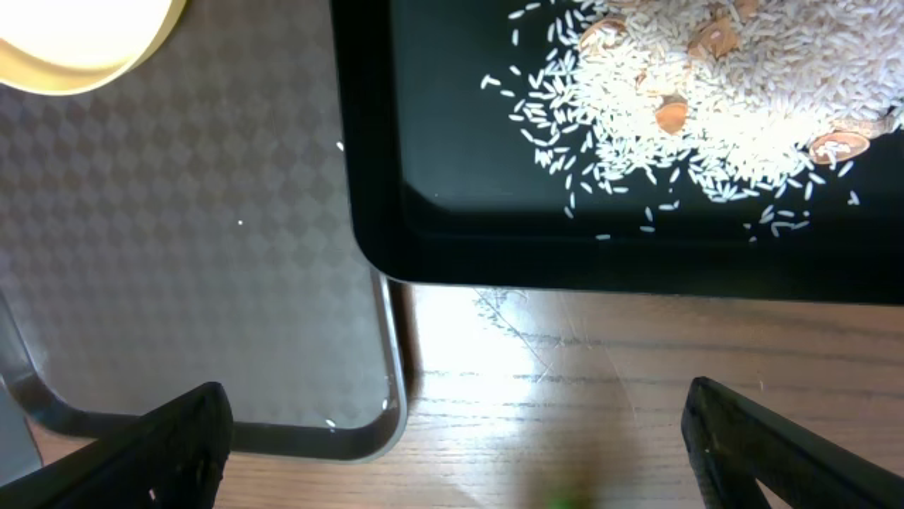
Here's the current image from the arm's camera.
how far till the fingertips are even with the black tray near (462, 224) 13.9 cm
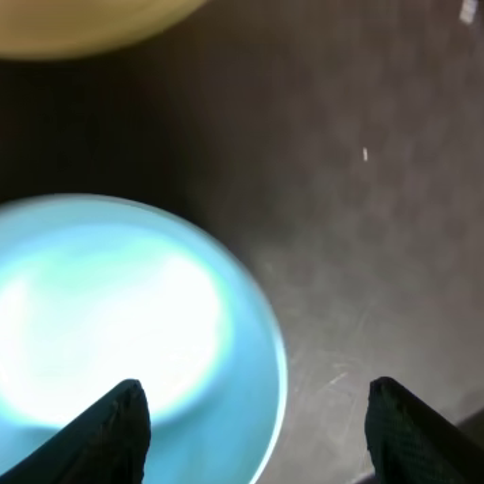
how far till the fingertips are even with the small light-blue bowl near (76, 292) 6.8 cm
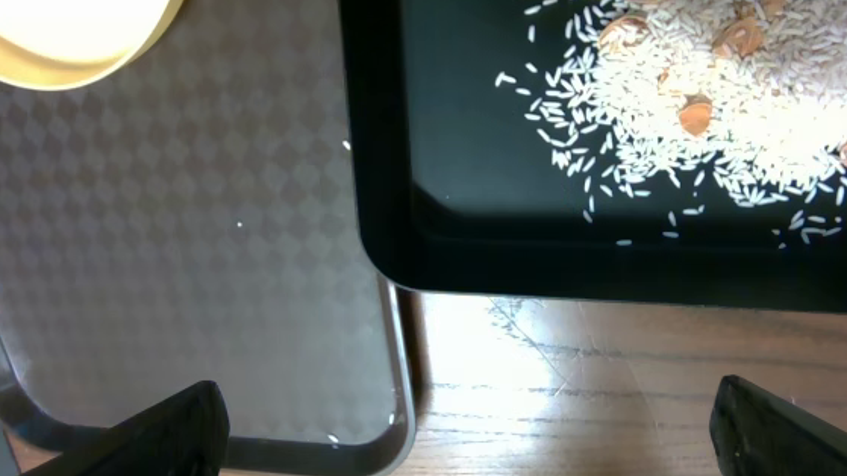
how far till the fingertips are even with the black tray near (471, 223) 14.0 cm
